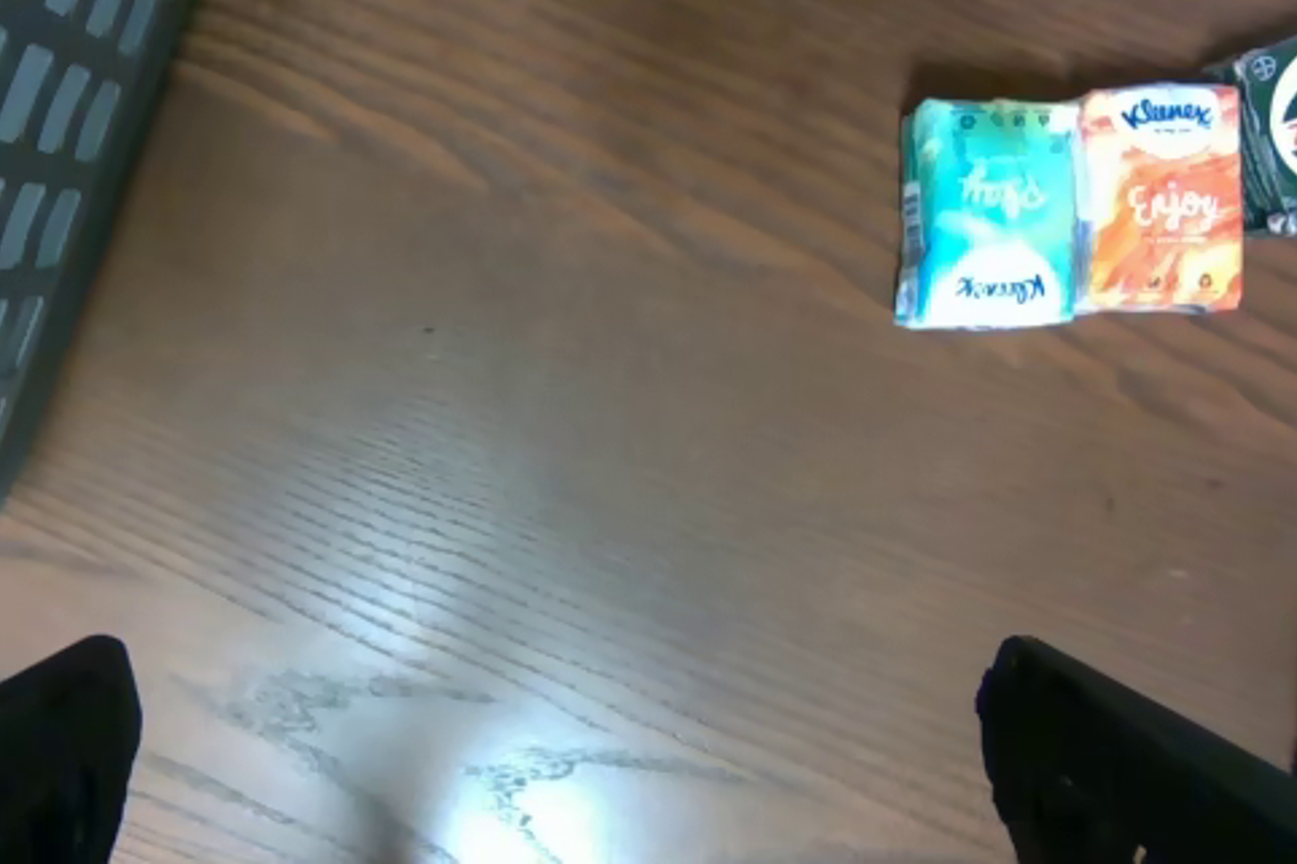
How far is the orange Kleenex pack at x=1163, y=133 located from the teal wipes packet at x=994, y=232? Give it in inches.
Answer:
2.5 in or so.
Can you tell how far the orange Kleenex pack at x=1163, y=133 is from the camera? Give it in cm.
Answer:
Depth: 28.0 cm.
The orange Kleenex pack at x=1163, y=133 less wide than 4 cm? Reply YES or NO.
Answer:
NO.
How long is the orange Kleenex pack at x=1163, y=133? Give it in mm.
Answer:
Roughly 73 mm at its longest.
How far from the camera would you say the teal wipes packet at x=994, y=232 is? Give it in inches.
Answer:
Its depth is about 11.1 in.
